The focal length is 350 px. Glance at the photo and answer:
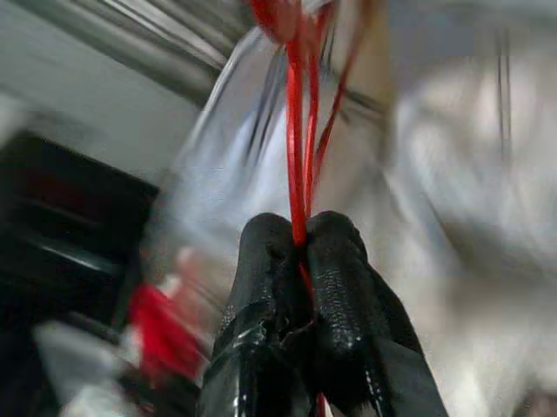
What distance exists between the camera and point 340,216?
88 mm

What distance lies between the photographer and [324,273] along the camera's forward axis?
0.07 m

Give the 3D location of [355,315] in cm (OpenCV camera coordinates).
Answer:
(1.3, 1.9, 6.0)

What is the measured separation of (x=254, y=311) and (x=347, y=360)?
0.68 inches

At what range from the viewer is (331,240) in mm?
78

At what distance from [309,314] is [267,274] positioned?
0.01 metres

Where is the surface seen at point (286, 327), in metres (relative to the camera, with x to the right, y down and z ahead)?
(0.001, 0.021, 0.061)

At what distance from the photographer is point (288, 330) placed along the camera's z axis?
6.1 centimetres

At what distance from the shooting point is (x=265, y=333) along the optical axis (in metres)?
0.06

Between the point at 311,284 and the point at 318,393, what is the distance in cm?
2.0

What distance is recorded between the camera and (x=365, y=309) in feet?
0.20

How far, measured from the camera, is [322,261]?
73mm

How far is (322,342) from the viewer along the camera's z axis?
0.06m
